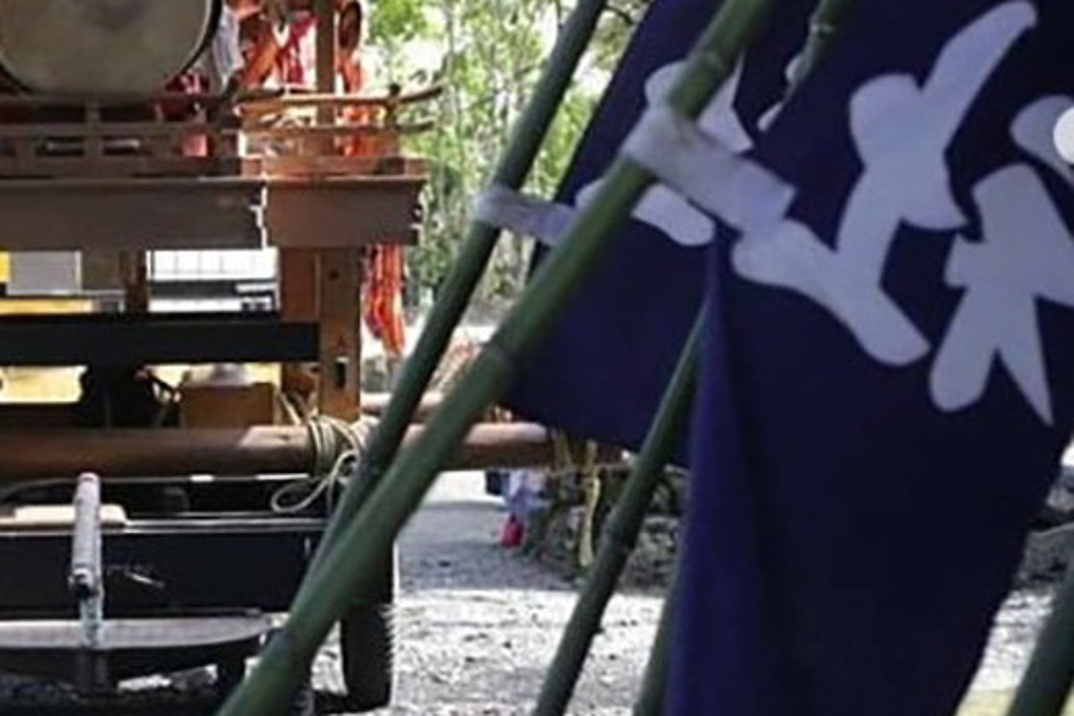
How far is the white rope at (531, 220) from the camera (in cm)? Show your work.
Edges: (478, 199), (568, 229)
True span ≈ 10.7 cm
Span in the image = √((568 - 478)² + (229 - 199)²) = 95 px
Focal length ≈ 5860 px
Depth = focal length × true span / span in the image = 5860 × 10.7 / 95 = 660.0 cm
